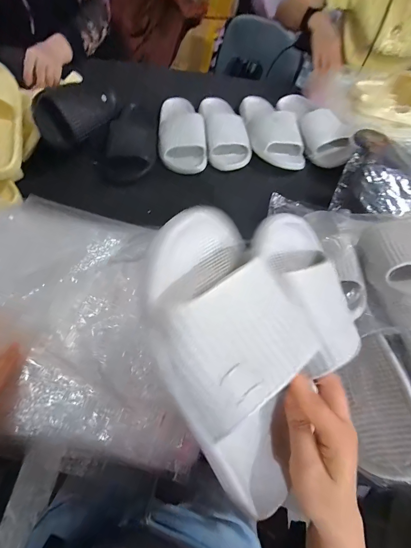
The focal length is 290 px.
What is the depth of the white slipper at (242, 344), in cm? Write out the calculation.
Edge pixels: (151, 245), (288, 493)
True size across the view: about 21.8 cm
Apparent size = sqrt((288 - 151)^2 + (493 - 245)^2) = 283 px
Depth = focal length * true size / apparent size = 290 * 21.8 / 283 = 22.3 cm
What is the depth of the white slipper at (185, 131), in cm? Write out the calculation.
Edge pixels: (182, 98), (182, 174)
True size across the view: about 18.5 cm
Apparent size = 174 - 98 = 76 px
Depth = focal length * true size / apparent size = 290 * 18.5 / 76 = 70.6 cm
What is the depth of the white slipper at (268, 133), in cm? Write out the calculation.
Edge pixels: (261, 97), (286, 169)
True size across the view: about 18.6 cm
Apparent size = sqrt((286 - 261)^2 + (169 - 97)^2) = 76 px
Depth = focal length * true size / apparent size = 290 * 18.6 / 76 = 71.0 cm
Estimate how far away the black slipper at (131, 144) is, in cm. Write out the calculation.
Edge pixels: (139, 105), (116, 185)
True size across the view: about 19.5 cm
Apparent size = sqrt((139 - 116)^2 + (185 - 105)^2) = 83 px
Depth = focal length * true size / apparent size = 290 * 19.5 / 83 = 68.1 cm
